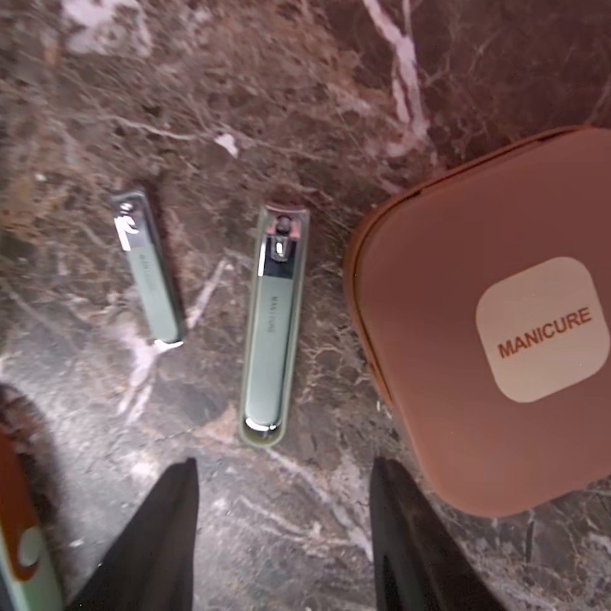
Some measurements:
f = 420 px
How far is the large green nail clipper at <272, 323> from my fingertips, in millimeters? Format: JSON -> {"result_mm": 62}
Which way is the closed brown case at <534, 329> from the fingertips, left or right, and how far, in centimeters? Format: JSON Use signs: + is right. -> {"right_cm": 8.3}
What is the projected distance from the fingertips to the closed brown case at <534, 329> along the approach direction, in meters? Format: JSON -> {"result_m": 0.049}
